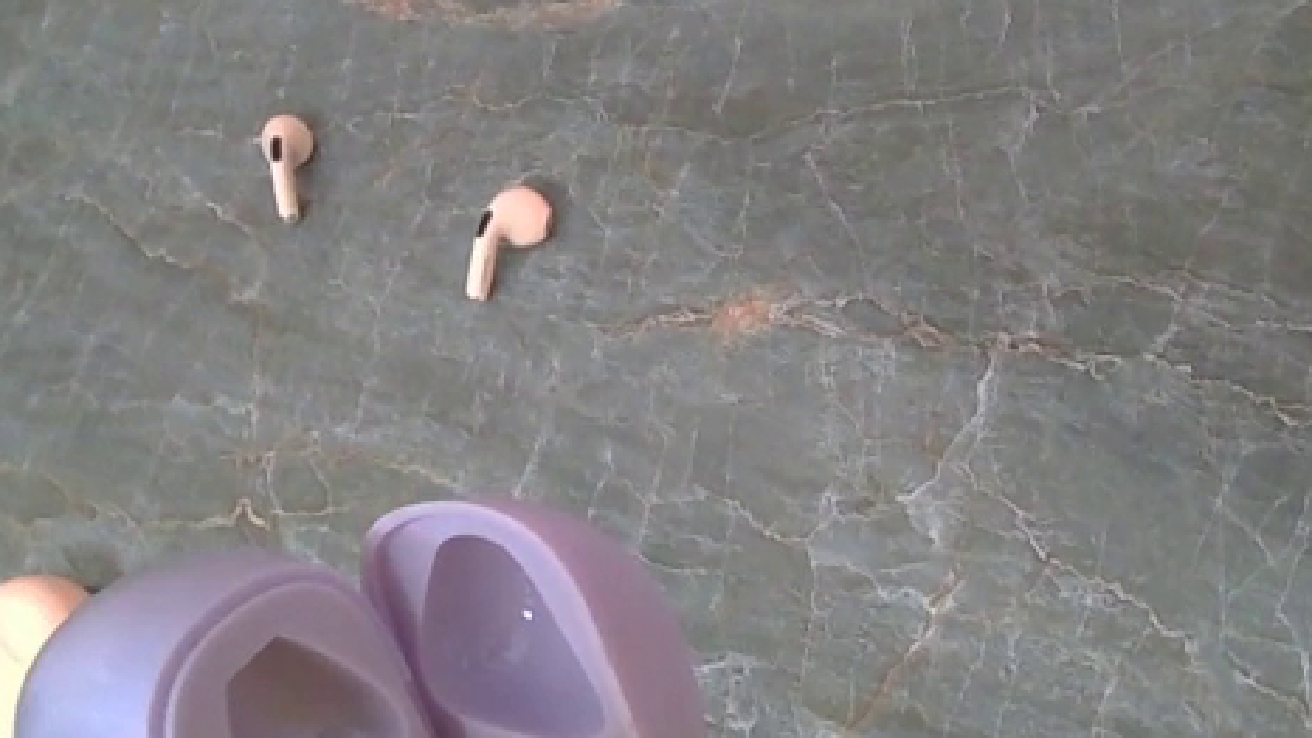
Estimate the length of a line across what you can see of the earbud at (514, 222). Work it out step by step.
Physical span: about 2.8 cm
Edges: (468, 269), (542, 195)
Span in the image = sqrt((542 - 468)^2 + (269 - 195)^2) = 105 px
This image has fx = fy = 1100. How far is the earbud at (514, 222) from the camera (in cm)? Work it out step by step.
Distance from the camera = focal length * physical span / span in the image = 1100 * 2.8 / 105 = 29.3 cm
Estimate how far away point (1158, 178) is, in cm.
24.7
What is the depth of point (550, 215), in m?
0.295
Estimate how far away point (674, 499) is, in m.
0.266
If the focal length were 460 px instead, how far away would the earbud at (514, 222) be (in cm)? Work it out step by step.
Distance from the camera = focal length * physical span / span in the image = 460 * 2.8 / 105 = 12.3 cm
